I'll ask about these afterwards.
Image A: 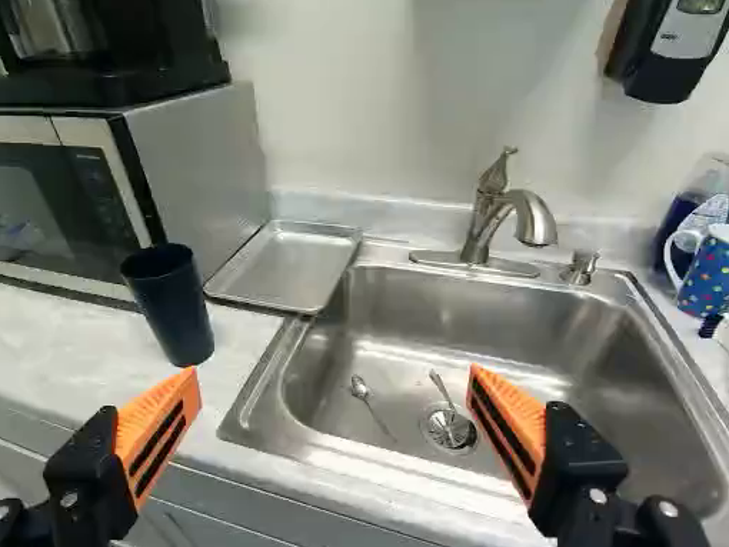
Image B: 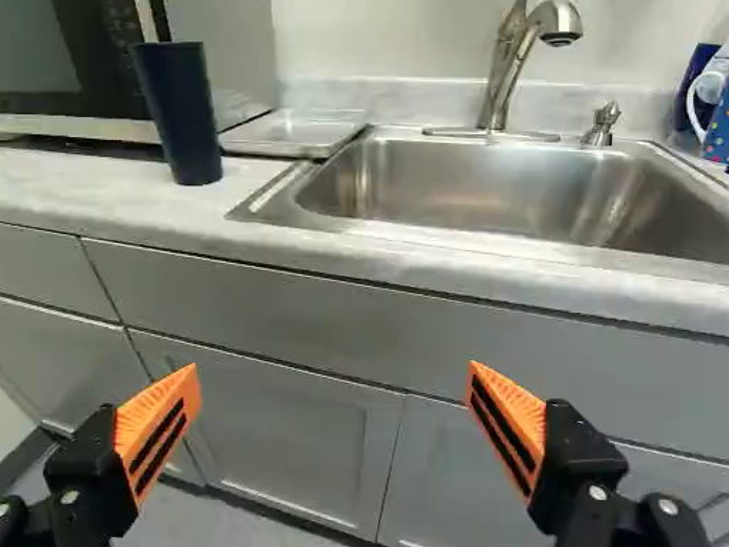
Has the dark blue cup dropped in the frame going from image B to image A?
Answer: yes
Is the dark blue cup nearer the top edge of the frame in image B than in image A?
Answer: yes
